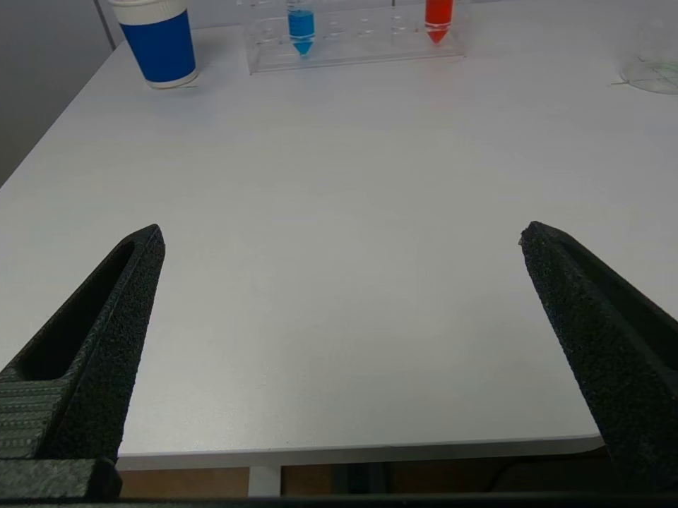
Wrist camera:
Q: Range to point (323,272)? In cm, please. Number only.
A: 28.7
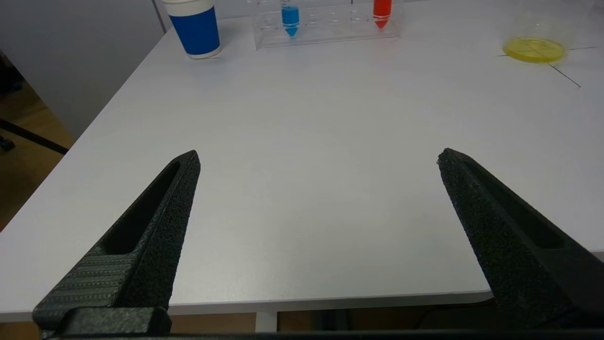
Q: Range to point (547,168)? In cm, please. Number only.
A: 27.4
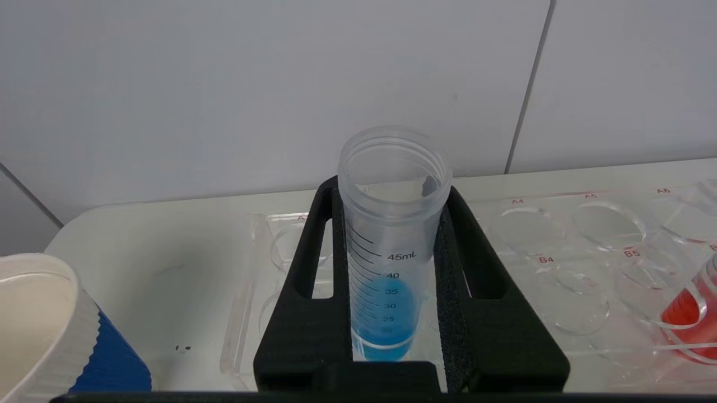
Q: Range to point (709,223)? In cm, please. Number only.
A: 25.6
